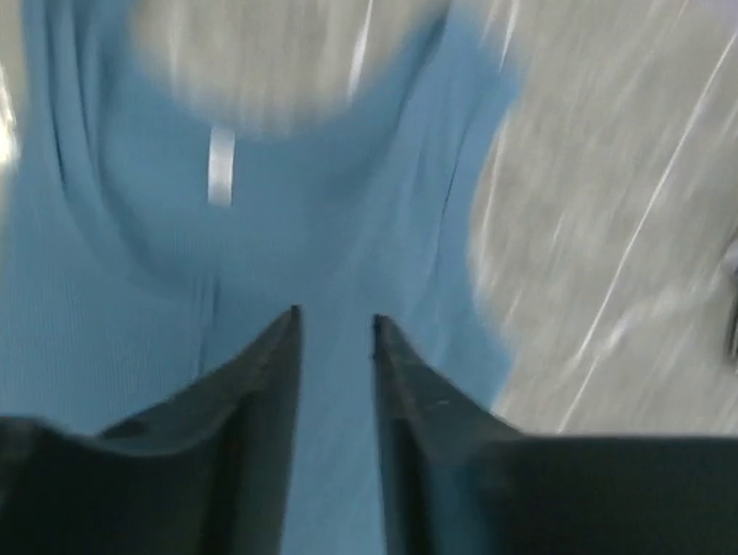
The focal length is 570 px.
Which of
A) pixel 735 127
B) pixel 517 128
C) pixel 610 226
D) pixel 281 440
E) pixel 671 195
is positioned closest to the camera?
pixel 281 440

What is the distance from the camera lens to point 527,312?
38.2 centimetres

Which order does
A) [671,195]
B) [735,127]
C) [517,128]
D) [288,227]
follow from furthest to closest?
[735,127], [671,195], [517,128], [288,227]

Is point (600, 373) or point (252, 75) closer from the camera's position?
point (252, 75)

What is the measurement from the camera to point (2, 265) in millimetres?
224

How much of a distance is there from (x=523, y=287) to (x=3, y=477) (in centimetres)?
36.6

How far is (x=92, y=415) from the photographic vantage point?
0.250 metres

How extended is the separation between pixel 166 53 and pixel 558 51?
0.818 feet

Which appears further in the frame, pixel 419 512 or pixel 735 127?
pixel 735 127

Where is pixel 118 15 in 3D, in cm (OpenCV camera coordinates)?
(-10.5, -11.0, 23.1)

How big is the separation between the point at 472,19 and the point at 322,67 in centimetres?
10.4

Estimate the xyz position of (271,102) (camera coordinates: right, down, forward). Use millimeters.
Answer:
(-47, -85, 273)

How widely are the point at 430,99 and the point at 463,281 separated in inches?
4.33

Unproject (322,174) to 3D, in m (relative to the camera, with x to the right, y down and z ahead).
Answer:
(-0.024, -0.053, 0.291)

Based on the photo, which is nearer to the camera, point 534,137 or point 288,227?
point 288,227

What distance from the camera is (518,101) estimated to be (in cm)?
35.4

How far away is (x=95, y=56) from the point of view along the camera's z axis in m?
0.228

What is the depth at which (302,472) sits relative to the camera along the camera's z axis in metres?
0.310

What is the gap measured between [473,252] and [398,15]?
144mm

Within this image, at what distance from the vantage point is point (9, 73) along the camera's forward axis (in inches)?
8.51

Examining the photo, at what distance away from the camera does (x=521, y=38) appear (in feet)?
1.144

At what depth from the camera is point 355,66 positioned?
29.3 cm

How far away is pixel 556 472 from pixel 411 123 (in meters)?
0.297
